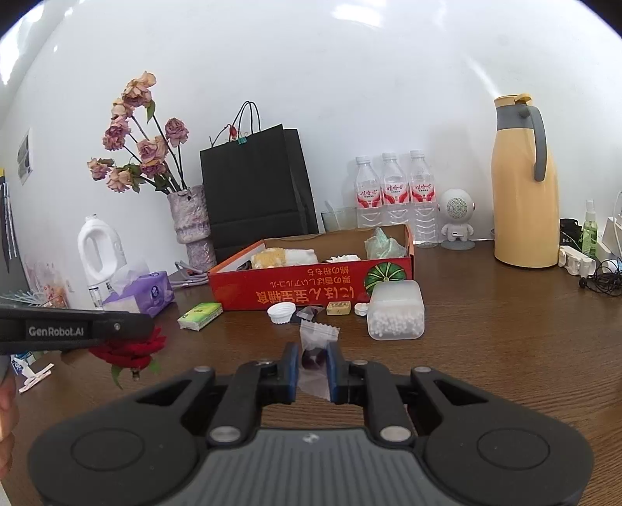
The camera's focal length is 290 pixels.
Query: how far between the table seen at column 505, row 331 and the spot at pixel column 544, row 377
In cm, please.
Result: About 8.8 centimeters apart.
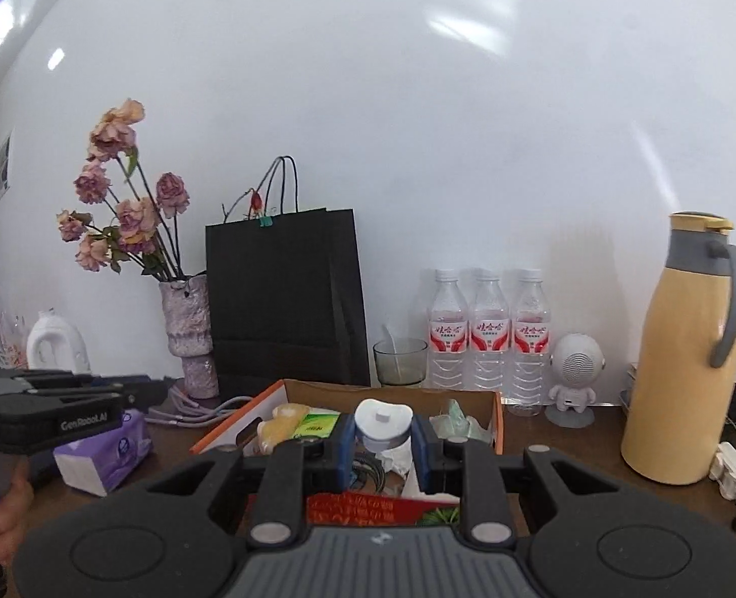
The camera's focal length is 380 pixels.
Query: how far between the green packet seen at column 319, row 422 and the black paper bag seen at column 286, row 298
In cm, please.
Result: About 19.9 centimeters apart.
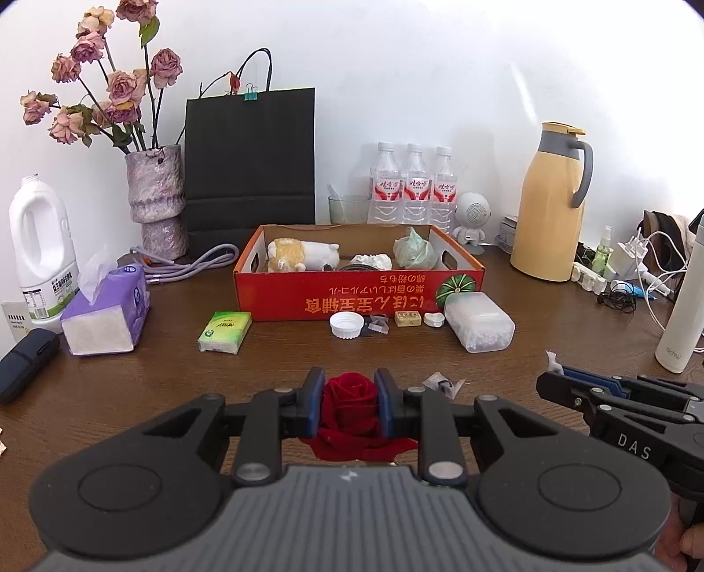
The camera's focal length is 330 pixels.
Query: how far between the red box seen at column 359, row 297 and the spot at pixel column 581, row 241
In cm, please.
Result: About 77.0 centimeters apart.
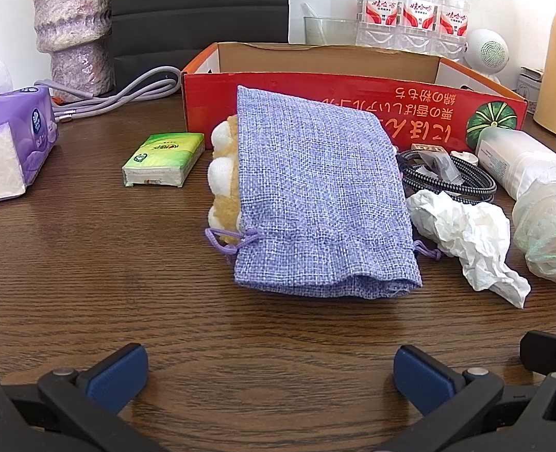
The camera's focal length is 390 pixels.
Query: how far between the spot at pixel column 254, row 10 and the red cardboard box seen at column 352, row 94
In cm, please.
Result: About 25.7 centimeters apart.
